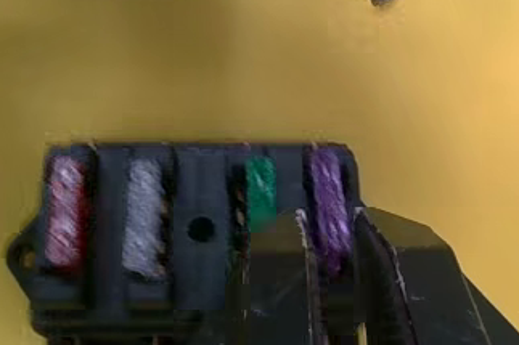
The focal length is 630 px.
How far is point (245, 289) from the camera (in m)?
0.072
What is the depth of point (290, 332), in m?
0.066
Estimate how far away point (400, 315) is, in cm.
7.1
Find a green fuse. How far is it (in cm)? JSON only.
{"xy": [261, 174], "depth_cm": 12.4}
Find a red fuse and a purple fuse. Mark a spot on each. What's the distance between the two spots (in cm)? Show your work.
Red fuse: at (68, 182), depth ~ 12.0 cm
Purple fuse: at (331, 212), depth ~ 12.1 cm
Difference in the image plane ~ 5.1 cm
Depth difference = 12.1 - 12.0 = 0.1 cm
Total distance = sqrt(difference in the image plane**2 + depth difference**2) = sqrt(5.1**2 + 0.1**2) = 5.1 cm
